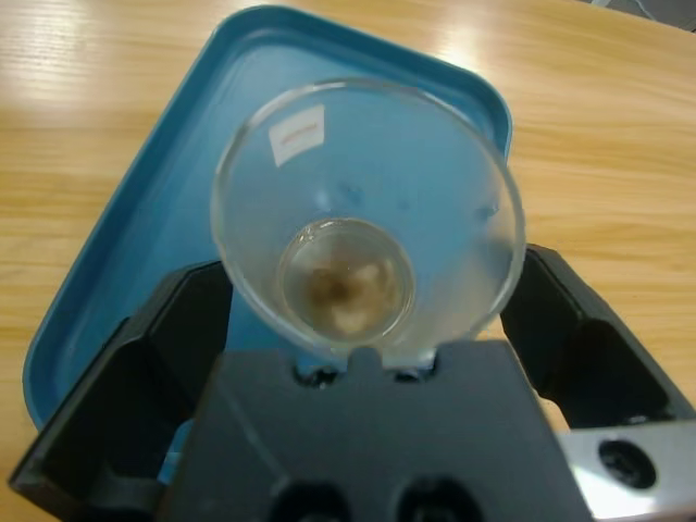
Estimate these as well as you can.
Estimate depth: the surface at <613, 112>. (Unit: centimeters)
21.1
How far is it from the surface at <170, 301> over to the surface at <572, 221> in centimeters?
20.3
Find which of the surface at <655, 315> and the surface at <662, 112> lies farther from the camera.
surface at <662, 112>
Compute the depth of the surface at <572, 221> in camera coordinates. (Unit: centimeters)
18.4
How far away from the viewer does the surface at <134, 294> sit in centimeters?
13.9
